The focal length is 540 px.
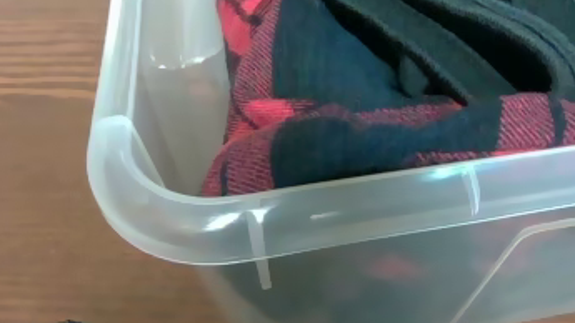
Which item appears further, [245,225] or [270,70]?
[270,70]

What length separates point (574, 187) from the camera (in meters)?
0.106

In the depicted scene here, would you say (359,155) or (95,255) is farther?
(95,255)

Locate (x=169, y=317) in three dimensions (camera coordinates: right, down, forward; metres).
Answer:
(-0.049, 0.065, 0.233)

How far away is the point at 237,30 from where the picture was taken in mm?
173

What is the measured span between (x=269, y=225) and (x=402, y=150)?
1.23 inches

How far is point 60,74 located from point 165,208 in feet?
0.863

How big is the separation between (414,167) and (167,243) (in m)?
0.051

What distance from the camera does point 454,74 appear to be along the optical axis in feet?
0.455

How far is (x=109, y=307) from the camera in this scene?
0.238m

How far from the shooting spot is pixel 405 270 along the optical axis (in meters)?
0.145

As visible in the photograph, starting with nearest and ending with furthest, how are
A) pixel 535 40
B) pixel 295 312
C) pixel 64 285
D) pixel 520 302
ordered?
pixel 535 40
pixel 295 312
pixel 520 302
pixel 64 285

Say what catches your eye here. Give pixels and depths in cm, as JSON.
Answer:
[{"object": "container", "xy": [470, 203], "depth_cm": 10.5}]

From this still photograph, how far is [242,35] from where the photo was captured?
170 mm

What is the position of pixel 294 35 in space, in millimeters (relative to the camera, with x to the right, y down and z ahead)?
(2, -34, 148)

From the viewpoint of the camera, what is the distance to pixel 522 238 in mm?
146

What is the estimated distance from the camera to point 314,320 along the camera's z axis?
163 millimetres

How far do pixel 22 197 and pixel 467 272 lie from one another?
220mm
